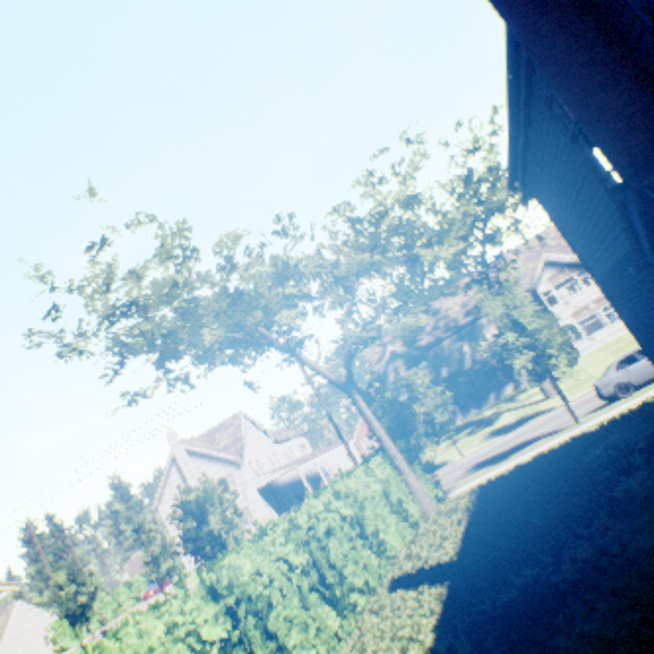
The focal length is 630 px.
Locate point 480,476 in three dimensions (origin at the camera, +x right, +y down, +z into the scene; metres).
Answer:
(6.69, 6.67, 28.74)

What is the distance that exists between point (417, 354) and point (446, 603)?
4741 centimetres

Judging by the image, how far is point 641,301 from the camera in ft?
45.4

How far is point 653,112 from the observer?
7.15 metres

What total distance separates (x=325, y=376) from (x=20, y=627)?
70168 millimetres

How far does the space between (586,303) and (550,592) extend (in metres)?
49.1

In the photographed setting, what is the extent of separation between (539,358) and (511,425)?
52.5ft

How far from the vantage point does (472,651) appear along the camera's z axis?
818 cm

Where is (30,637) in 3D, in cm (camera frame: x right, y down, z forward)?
(-3592, 3750, 7257)

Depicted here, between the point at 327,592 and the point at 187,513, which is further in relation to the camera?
the point at 187,513

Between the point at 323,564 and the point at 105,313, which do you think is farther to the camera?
the point at 105,313

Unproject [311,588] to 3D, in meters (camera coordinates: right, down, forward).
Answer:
(-0.35, 5.11, 12.26)

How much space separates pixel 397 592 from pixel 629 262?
796 centimetres

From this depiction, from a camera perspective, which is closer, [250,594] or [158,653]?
[158,653]

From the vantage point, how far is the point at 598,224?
13.3 meters

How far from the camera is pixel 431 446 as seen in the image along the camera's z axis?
49298 millimetres

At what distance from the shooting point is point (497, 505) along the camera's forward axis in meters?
16.5

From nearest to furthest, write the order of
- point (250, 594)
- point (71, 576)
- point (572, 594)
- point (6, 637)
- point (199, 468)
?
point (572, 594)
point (250, 594)
point (71, 576)
point (199, 468)
point (6, 637)

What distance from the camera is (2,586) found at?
1632 cm

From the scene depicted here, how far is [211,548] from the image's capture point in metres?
31.7

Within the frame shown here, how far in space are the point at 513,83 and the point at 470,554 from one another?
890 cm

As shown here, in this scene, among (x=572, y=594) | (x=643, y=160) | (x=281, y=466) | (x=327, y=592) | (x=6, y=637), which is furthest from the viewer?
(x=6, y=637)

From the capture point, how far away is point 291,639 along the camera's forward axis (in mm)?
10157
